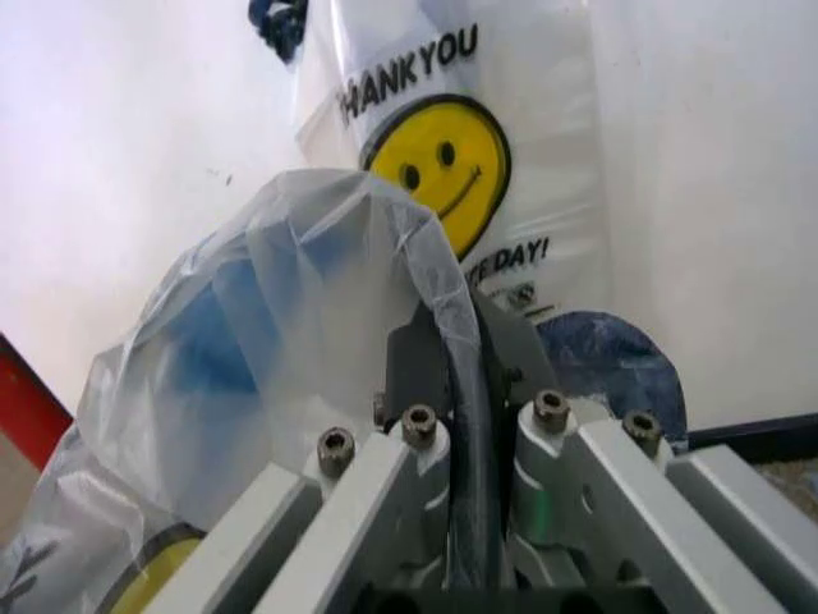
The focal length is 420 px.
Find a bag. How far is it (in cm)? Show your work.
Position in the image: (462, 99)
Edge pixels: (307, 159), (600, 159)
Span in pixels = 600 − 307 = 293 px
True span ≈ 27.5 cm
Depth = focal length × true span / span in pixels = 420 × 27.5 / 293 = 39.4 cm
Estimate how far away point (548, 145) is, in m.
0.36
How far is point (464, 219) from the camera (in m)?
0.39
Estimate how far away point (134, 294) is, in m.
0.58
